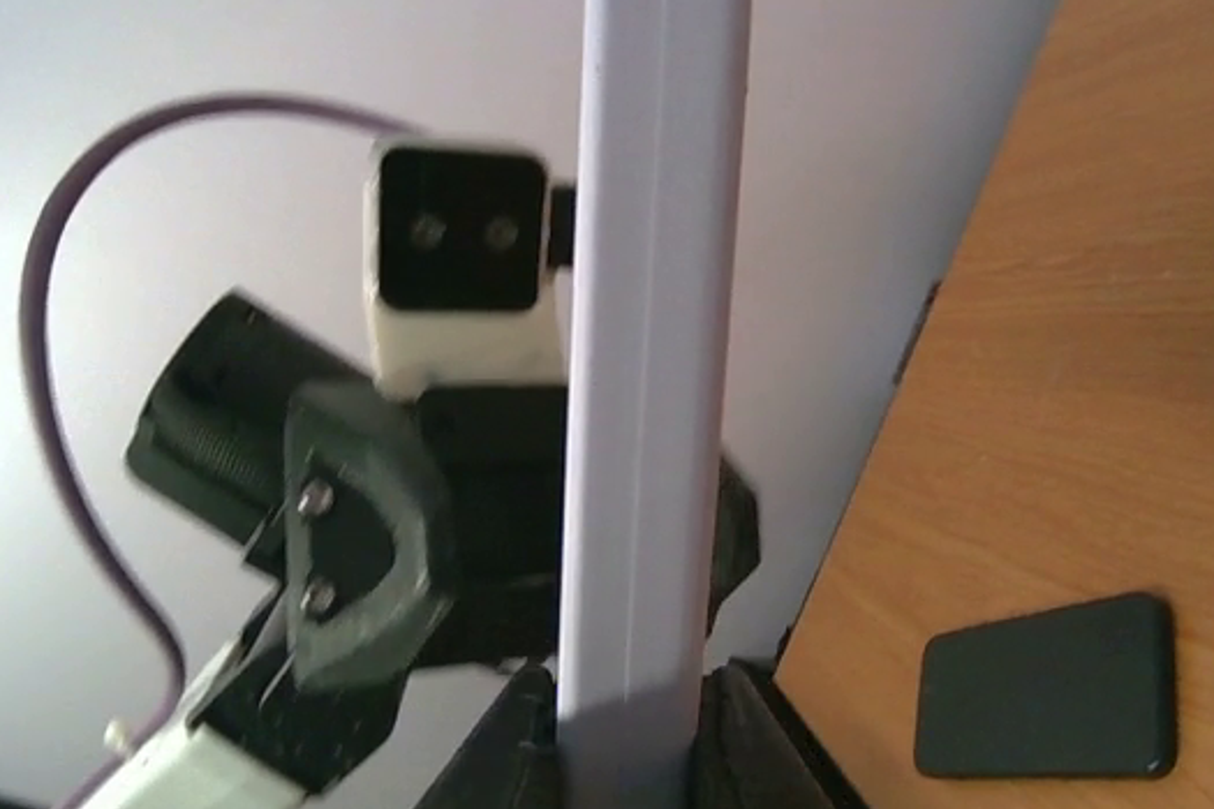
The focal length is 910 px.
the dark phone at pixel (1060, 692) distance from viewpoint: 0.377 m.
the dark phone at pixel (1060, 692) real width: 0.069 m.
